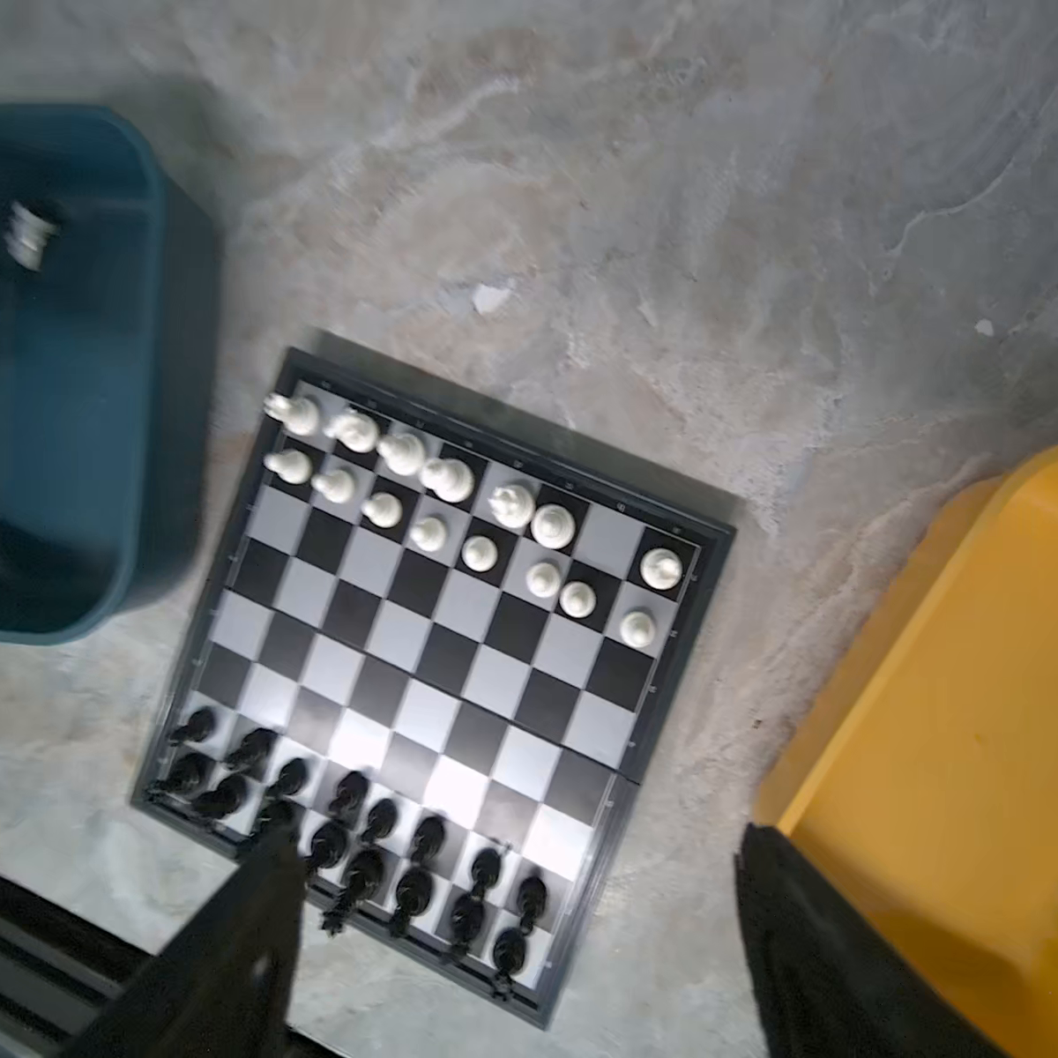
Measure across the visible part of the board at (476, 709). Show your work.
Actual size ≈ 24.6 cm
Edge pixels: (198, 604), (643, 772)
Apparent size = √((643 − 198)² + (772 − 604)²) = 476 px
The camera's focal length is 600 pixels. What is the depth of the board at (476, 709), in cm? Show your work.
Distance = focal length × actual size ÷ apparent size = 600 × 24.6 ÷ 476 = 31.0 cm
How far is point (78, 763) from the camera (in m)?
0.353
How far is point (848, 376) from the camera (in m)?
0.300
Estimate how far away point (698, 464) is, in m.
0.309
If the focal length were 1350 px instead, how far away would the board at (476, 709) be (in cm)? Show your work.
Distance = focal length × actual size ÷ apparent size = 1350 × 24.6 ÷ 476 = 69.8 cm
